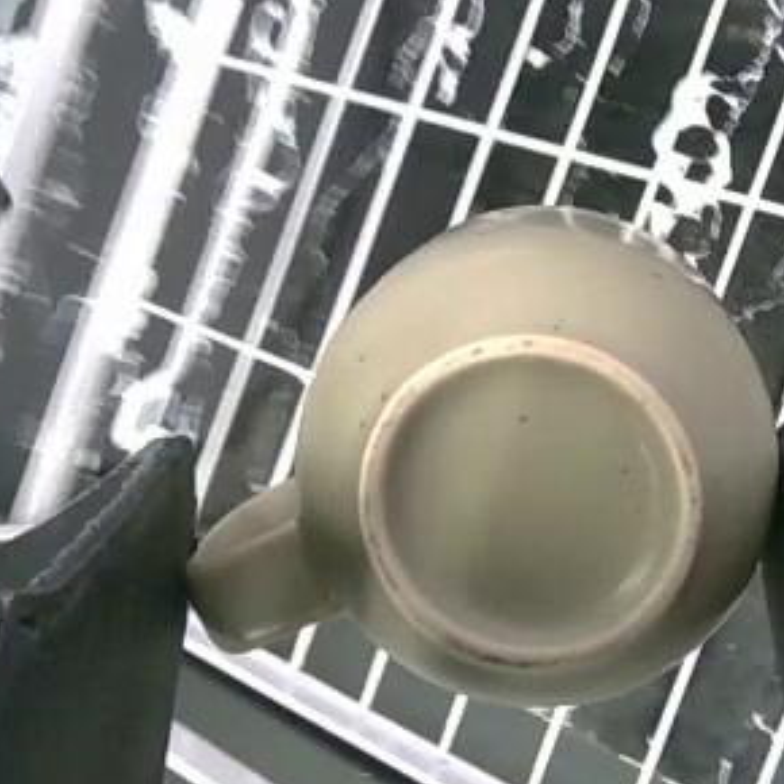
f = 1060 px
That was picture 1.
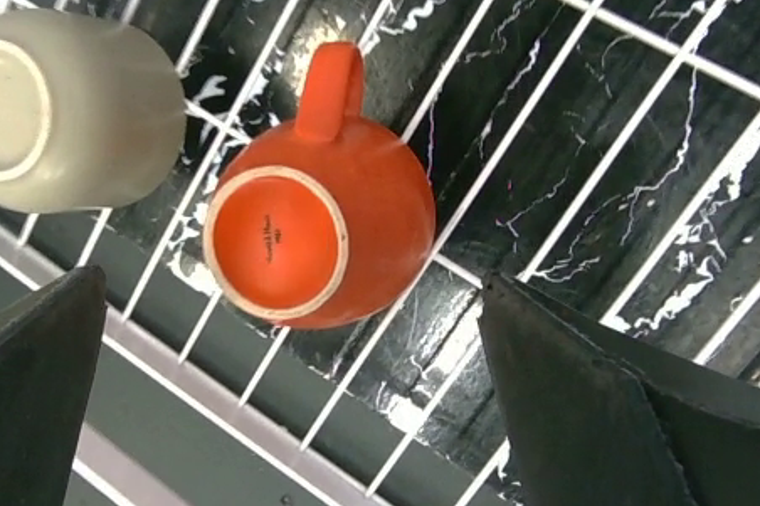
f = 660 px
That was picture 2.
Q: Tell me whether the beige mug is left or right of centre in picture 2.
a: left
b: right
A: a
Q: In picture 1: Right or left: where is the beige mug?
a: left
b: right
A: b
